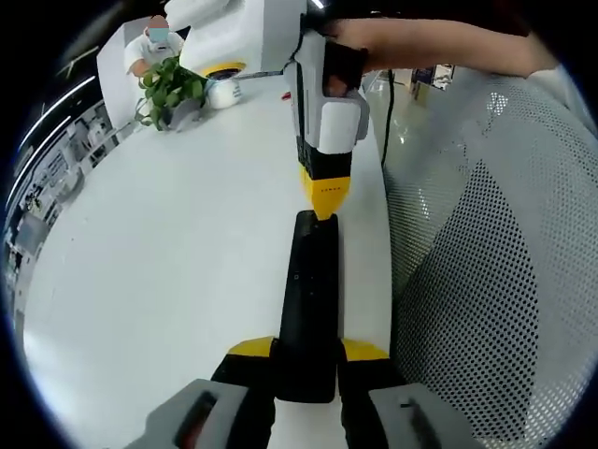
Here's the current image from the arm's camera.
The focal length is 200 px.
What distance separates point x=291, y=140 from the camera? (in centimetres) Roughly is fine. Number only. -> 29
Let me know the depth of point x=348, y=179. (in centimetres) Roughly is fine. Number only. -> 13
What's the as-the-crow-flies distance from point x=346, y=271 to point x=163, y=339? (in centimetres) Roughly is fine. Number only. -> 17
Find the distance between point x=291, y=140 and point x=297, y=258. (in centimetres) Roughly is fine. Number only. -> 23
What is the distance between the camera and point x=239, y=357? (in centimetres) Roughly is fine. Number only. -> 8
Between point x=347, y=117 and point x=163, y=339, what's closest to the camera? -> point x=347, y=117
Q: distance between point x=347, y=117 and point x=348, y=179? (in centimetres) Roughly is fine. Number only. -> 5
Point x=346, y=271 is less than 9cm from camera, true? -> Nope.
